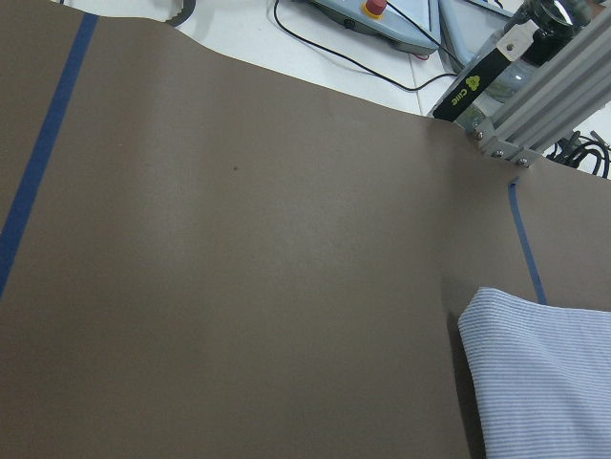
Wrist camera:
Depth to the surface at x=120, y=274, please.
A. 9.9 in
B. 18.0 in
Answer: A. 9.9 in
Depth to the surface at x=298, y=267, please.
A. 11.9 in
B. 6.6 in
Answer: A. 11.9 in
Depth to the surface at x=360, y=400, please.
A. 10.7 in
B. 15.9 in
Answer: A. 10.7 in
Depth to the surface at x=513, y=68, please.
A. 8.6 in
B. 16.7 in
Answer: B. 16.7 in
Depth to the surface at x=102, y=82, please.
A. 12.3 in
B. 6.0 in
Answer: A. 12.3 in
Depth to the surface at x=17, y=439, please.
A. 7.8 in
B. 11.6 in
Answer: A. 7.8 in
